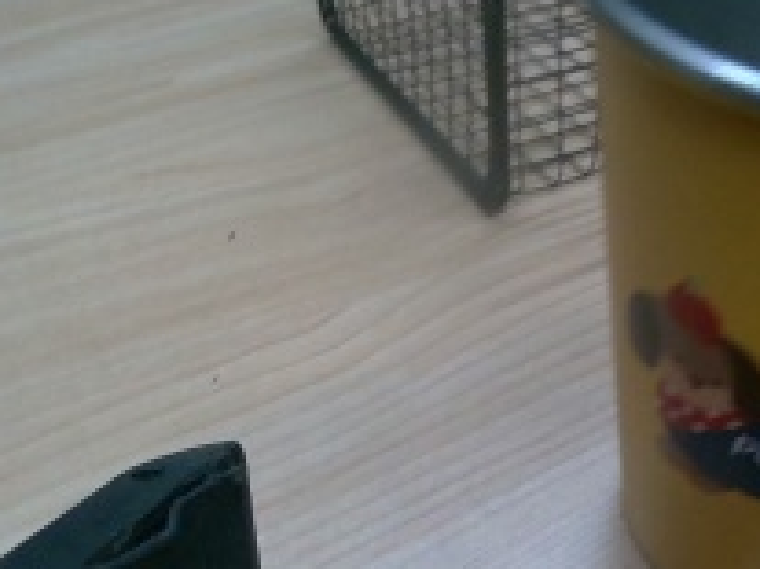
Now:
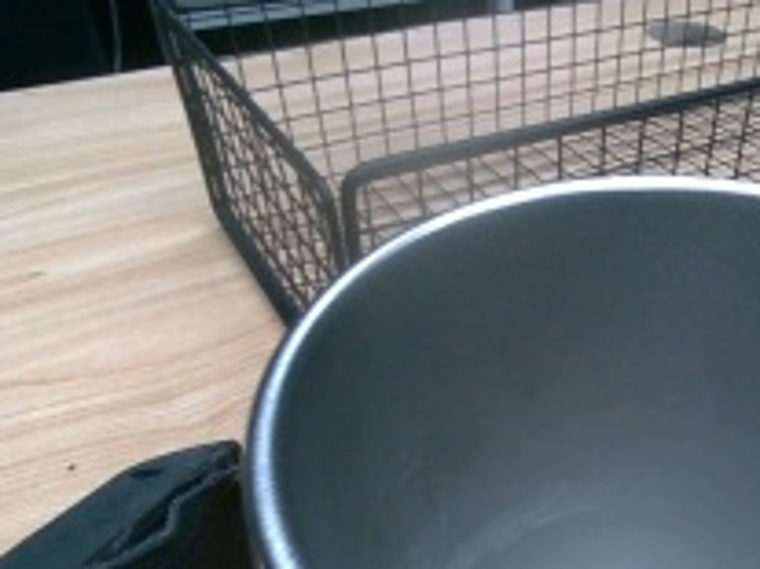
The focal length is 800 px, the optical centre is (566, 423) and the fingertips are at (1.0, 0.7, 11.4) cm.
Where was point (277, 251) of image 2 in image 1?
[389, 57]
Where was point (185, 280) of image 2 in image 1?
[304, 85]
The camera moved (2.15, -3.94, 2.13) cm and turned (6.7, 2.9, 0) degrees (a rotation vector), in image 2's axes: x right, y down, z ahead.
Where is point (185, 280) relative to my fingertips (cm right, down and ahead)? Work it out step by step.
Match in image 1: (304, 85)
Lens distortion: small
With the camera's turn undone = (304, 85) rotated by (-6.7, -2.9, 0) degrees = (270, 186)
Parallax in y = 186 - 280 = -94 px
Pixels from centre = 186 - 423 = -237 px
Depth = (focal length * move down - pixels from centre * move ahead) / parallax = (800 * (-3.94) - (-237) * 2.13) / (-94) = (-3152 - (-504.81)) / (-94) = -2647.19 / (-94) = 28.2 cm
Right of the camera = (x - centre x) * depth / focal length = (185 - 566) * 28.2 / 800 = -13.4 cm
Down from the camera = (y - centre y) * depth / focal length = (280 - 423) * 28.2 / 800 = -5.0 cm
From the fingertips = (right, down, depth) - fingertips = (-13.4, -5.0, 28.2) - (1.0, 0.7, 11.4) = (-14.4, -5.7, 16.8) cm
Between the fingers? no
